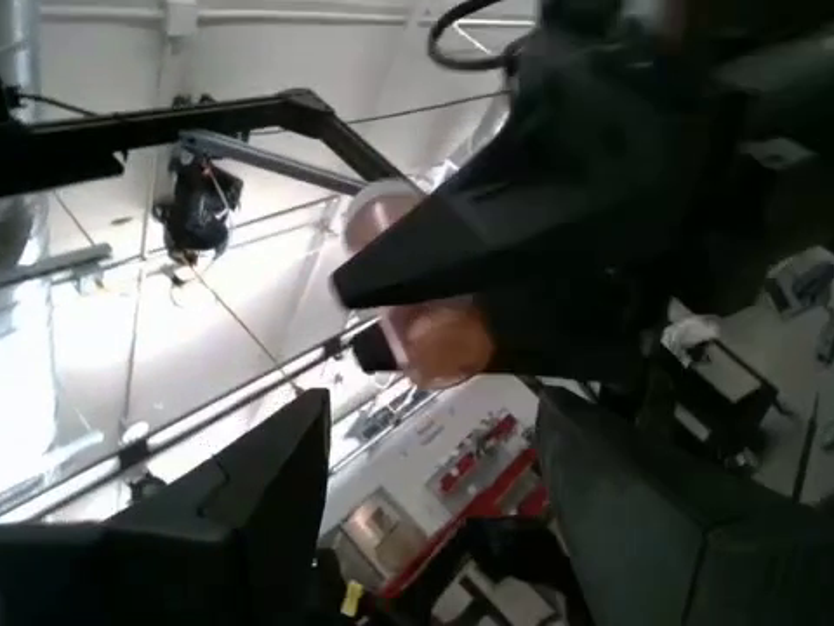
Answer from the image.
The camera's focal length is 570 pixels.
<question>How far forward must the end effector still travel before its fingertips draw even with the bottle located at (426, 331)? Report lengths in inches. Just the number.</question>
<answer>1.2</answer>
